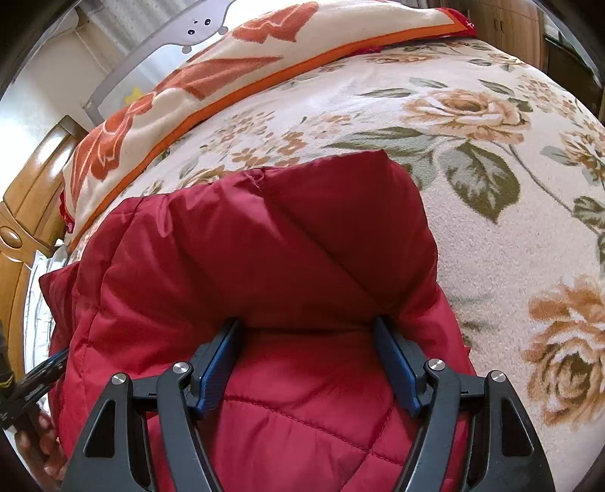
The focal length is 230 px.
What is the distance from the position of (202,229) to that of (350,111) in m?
0.239

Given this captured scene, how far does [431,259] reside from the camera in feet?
0.337

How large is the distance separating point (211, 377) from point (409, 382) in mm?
74

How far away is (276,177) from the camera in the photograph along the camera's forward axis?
9.2cm

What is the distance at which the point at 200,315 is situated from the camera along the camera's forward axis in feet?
0.376

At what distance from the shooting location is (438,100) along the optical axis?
20.3 centimetres

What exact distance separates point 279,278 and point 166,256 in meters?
0.062

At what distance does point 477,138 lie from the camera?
0.162 m

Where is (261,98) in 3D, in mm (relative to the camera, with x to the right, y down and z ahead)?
(-89, -313, 366)

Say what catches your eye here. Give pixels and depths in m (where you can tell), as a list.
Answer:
- wooden headboard (27, 211)
- cream bedspread (491, 197): 0.136 m

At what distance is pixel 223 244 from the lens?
0.326ft

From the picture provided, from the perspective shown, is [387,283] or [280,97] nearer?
[387,283]

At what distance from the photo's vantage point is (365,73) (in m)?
0.289

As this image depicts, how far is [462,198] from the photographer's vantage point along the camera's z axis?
0.146m

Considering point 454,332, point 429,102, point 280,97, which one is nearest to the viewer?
point 454,332

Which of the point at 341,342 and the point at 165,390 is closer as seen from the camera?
the point at 165,390

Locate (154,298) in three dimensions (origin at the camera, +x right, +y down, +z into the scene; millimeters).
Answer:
(-84, 21, 108)

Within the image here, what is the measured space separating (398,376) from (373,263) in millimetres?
50
